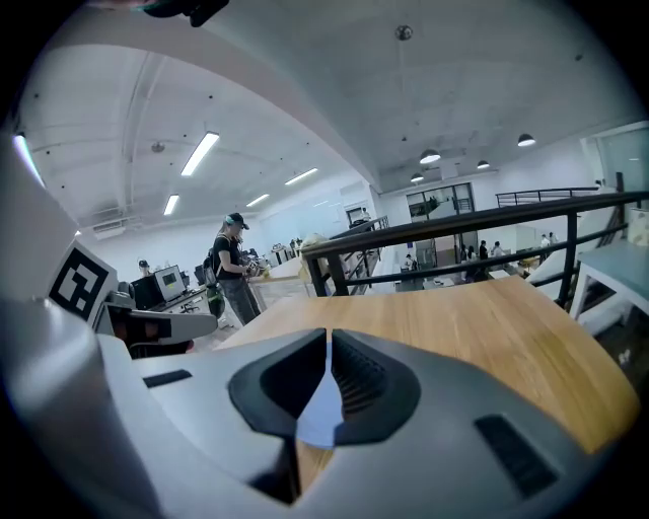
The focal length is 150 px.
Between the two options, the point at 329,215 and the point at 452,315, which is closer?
the point at 452,315

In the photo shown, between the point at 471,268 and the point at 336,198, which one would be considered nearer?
the point at 471,268

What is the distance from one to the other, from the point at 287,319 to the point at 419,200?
22.418 ft

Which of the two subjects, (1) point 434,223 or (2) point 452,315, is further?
(1) point 434,223

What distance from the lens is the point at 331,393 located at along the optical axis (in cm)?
25.2

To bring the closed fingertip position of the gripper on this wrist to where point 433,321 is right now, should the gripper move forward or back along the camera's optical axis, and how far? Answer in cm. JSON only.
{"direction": "forward", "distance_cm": 26.7}

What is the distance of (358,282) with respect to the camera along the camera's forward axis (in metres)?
0.795

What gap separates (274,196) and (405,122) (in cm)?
506.4

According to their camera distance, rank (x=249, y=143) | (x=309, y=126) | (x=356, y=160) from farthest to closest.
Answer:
(x=249, y=143) → (x=356, y=160) → (x=309, y=126)

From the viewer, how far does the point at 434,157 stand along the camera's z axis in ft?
9.080

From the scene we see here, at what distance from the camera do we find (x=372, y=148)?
3.836m

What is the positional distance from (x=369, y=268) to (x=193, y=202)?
594.4 cm

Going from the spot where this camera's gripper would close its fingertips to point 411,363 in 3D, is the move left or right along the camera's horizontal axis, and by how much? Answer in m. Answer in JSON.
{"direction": "right", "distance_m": 0.043}

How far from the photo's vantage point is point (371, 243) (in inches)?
27.02

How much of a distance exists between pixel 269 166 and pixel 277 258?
3277 mm

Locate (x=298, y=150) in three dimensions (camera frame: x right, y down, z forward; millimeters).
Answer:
(-961, -3083, 3952)

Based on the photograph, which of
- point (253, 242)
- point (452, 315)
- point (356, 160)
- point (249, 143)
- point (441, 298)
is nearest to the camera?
point (452, 315)

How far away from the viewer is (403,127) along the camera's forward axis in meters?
2.895

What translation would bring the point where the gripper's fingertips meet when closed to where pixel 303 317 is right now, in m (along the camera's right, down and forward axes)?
(-0.107, 0.212, 0.495)

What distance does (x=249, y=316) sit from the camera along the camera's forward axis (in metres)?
1.470

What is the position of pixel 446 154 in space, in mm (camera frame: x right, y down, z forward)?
(4167, -3606, 4105)

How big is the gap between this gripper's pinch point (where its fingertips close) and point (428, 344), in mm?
362

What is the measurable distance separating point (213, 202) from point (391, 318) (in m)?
6.536

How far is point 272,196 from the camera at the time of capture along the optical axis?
5.658 metres

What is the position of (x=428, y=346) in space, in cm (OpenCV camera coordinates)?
(23.8, 22.5, 30.2)

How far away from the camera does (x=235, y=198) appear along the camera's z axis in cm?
530.5

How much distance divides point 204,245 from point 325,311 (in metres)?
5.713
